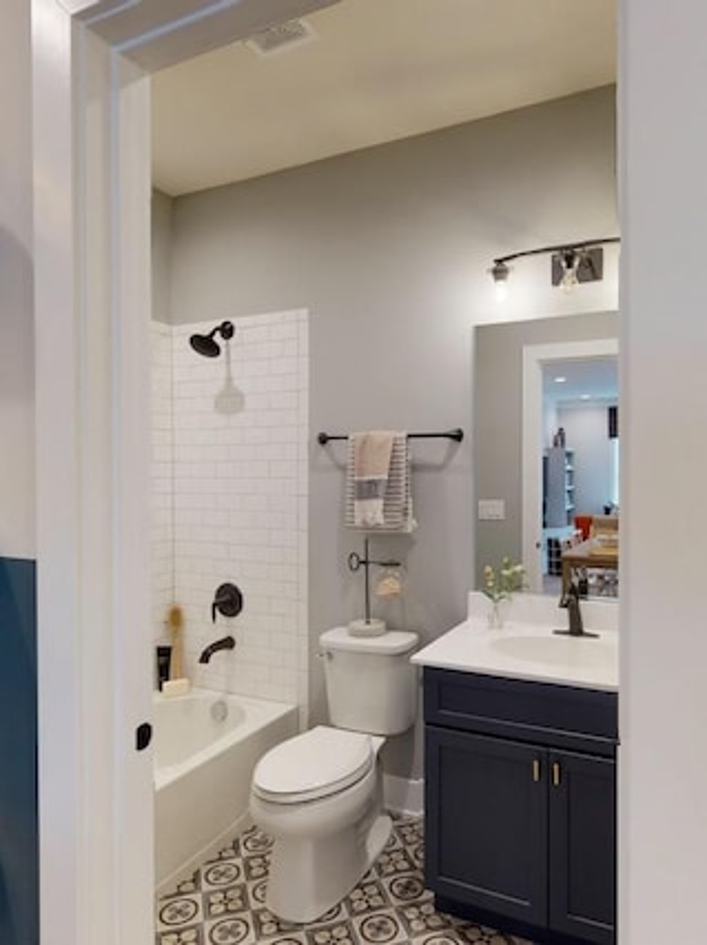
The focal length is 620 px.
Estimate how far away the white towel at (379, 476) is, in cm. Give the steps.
Endpoints: (379, 430), (379, 533)
Physical size ~ 38.8 cm
Apparent size = 533 - 430 = 103 px
Depth = focal length * physical size / apparent size = 620 * 38.8 / 103 = 233.6 cm
